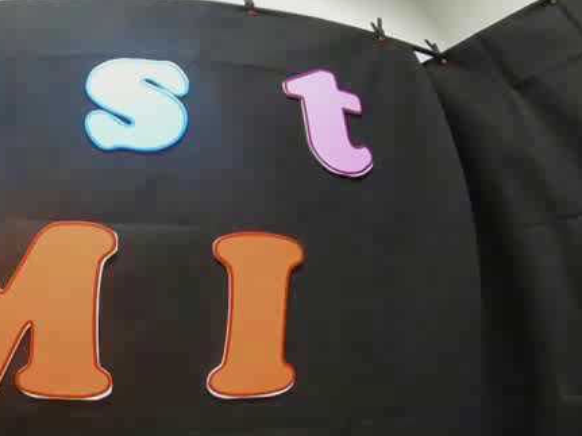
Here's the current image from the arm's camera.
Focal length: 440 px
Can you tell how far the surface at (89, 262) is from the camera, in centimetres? 59.9 centimetres
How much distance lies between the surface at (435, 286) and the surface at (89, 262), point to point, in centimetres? 69.2 centimetres
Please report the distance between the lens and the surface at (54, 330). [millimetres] 553 millimetres
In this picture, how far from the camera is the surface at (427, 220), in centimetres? 92.2 centimetres
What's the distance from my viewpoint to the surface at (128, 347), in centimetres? 59.9 centimetres
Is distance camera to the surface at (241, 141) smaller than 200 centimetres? Yes
